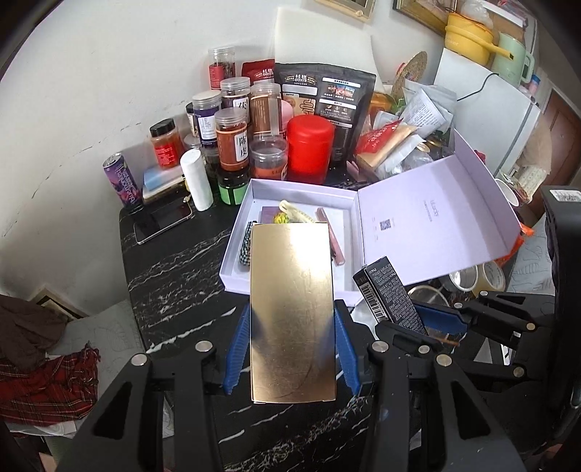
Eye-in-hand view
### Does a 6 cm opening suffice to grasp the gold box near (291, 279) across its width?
Yes

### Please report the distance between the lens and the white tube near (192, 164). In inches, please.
About 14.2 in.

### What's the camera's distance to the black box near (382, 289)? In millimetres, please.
It's roughly 142 mm from the lens.

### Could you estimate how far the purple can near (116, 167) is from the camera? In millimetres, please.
Its depth is about 356 mm.

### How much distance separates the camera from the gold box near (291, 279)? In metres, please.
0.114 m, roughly.

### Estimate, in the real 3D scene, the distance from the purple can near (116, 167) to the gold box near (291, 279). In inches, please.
Around 19.2 in, point to point.

